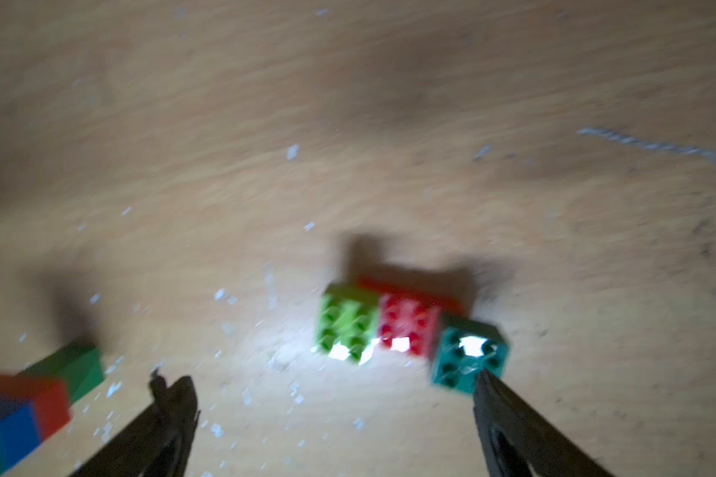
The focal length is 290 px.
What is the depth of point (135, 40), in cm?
18.7
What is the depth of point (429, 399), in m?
0.189
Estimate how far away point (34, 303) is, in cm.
25.2
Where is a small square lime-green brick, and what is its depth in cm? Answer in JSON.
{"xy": [350, 306], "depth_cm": 14.8}
